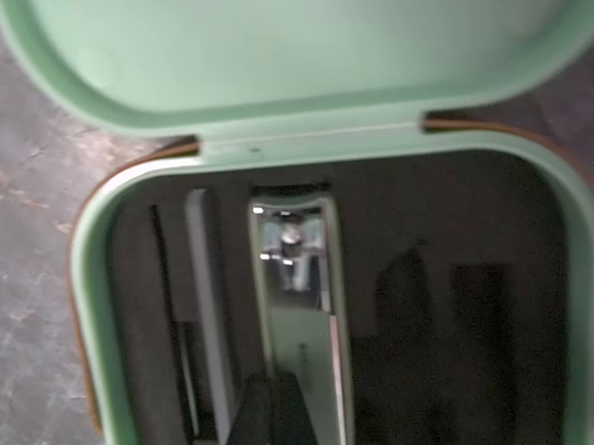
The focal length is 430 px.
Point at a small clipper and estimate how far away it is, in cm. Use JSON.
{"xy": [295, 228], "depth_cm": 9.4}
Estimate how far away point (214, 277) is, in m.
0.100
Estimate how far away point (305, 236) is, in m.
0.094
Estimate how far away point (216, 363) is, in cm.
10.4
